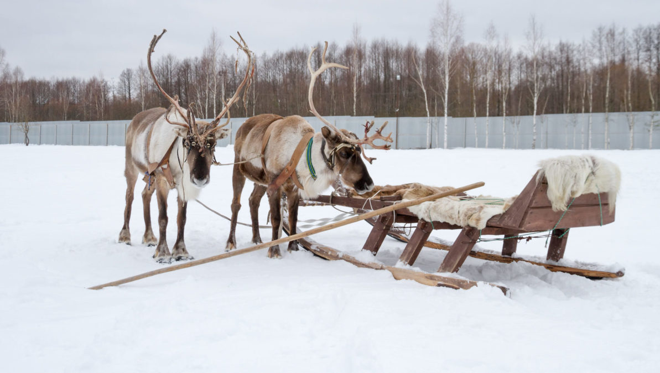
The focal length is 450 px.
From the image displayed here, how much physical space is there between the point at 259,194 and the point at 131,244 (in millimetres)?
1753

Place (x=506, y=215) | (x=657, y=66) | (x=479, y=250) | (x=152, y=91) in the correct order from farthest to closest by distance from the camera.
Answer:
(x=152, y=91) > (x=657, y=66) > (x=479, y=250) > (x=506, y=215)

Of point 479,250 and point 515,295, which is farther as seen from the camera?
point 479,250

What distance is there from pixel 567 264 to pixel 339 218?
225cm

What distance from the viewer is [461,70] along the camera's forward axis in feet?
113

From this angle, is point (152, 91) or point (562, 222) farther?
point (152, 91)

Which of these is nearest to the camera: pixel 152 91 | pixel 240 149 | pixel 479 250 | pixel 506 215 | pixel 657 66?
pixel 506 215

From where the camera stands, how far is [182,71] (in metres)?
36.8

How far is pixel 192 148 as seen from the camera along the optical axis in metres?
4.70

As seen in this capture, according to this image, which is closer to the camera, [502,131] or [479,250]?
[479,250]

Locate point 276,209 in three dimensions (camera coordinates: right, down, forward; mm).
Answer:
(-614, 263, 5102)

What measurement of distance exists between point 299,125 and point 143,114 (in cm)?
242

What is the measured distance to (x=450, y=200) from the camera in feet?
13.1

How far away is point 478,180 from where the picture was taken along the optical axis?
39.6 ft

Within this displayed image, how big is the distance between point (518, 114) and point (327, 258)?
3390 cm

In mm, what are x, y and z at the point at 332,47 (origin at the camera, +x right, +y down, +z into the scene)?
(252, -12601, 40562)

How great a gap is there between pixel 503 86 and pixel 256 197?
3240 centimetres

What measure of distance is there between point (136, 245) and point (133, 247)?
192 mm

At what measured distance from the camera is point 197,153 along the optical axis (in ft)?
15.3

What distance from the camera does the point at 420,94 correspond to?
38.8 m

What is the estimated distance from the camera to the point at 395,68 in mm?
41656

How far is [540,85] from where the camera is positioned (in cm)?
3341

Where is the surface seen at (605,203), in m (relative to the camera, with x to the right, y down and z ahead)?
(2.18, 0.14, 3.53)
